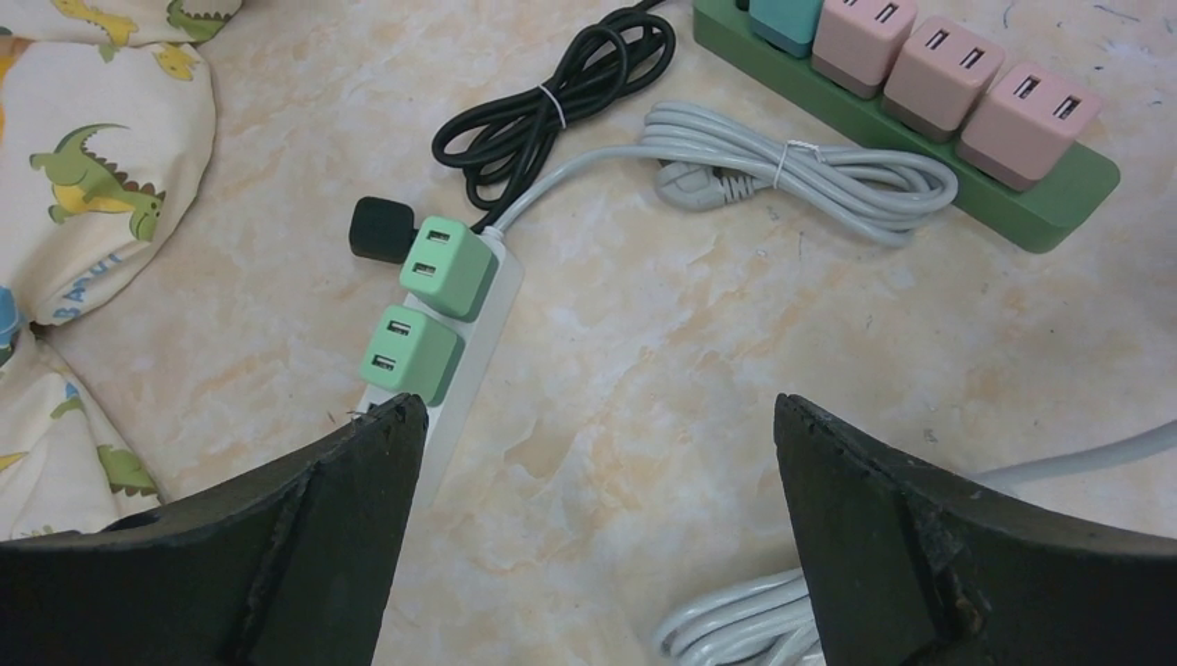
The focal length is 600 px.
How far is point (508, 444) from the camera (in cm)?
33.7
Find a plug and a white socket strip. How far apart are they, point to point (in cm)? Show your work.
Plug: at (950, 61), depth ≈ 26.9 cm
White socket strip: at (479, 332), depth ≈ 33.5 cm
Gap across the image ≈ 25.7 cm
Depth gap = 33.5 - 26.9 = 6.6 cm
Total distance = sqrt(gap across the image^2 + depth gap^2) = sqrt(25.7^2 + 6.6^2) = 26.5 cm
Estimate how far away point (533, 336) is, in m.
0.354
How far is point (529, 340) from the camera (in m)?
0.353
